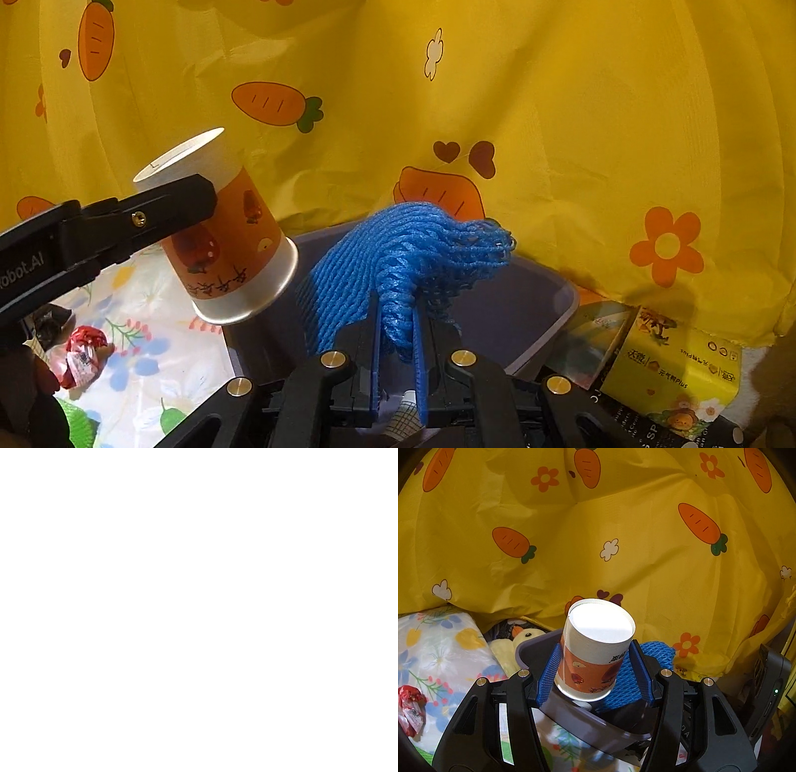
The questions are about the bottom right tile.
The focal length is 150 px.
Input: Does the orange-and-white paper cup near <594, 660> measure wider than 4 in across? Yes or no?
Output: No
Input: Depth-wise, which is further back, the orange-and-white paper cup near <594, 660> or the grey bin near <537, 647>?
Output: The grey bin sits farther back.
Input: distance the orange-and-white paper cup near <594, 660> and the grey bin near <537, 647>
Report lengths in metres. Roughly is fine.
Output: roughly 0.18 m
